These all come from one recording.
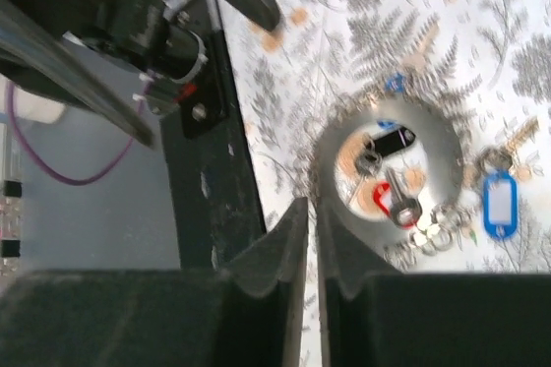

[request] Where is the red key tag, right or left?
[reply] right
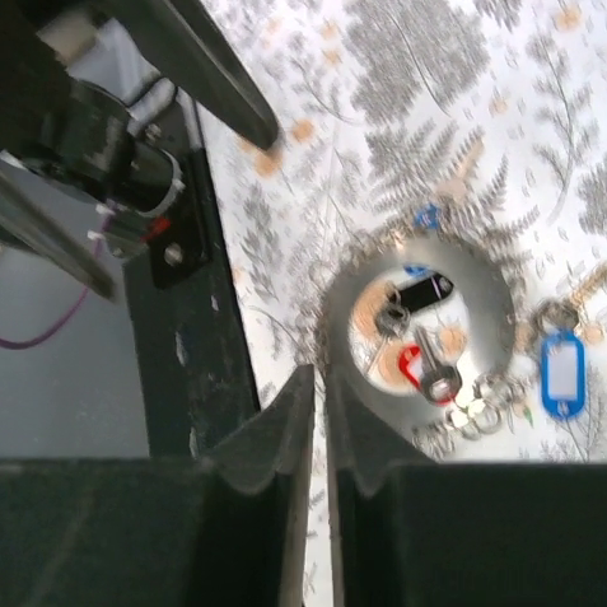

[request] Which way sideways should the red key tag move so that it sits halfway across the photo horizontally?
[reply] left
